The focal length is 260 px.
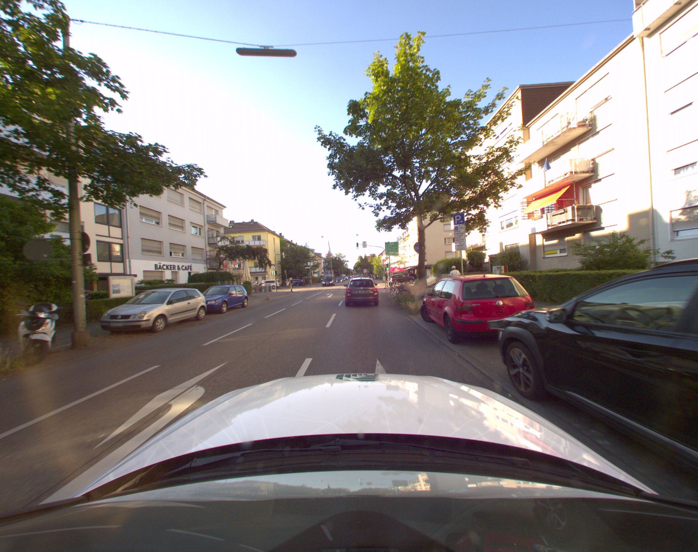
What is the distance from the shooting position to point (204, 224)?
32.5 m

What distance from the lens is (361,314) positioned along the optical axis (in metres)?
10.3

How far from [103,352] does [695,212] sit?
71.3ft

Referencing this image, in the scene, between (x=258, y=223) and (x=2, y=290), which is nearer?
(x=2, y=290)

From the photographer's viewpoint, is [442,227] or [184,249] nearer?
[184,249]

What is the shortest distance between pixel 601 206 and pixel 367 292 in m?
14.7

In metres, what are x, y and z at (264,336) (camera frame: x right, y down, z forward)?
(-2.34, 1.60, 6.81)

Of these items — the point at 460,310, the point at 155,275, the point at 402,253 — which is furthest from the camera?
the point at 402,253

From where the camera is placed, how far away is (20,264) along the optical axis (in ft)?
26.8

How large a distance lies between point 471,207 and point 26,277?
15784 millimetres

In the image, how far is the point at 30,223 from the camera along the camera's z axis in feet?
32.2

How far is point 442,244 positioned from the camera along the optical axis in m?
53.0

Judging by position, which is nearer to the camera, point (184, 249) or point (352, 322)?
point (352, 322)

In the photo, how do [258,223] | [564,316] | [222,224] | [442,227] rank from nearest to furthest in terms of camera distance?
1. [564,316]
2. [222,224]
3. [442,227]
4. [258,223]

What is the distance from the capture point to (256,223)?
59381 mm

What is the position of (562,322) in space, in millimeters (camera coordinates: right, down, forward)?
(2053, 468, 2572)

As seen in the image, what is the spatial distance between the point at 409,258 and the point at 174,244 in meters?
53.9

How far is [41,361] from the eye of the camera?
5753mm

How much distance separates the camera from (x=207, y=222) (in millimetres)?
32935

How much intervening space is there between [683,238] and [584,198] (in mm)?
5810

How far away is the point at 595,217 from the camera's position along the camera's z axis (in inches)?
610

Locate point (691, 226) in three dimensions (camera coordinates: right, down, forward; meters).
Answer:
(14.49, -2.02, 11.19)

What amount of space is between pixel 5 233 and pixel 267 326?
8.76 meters
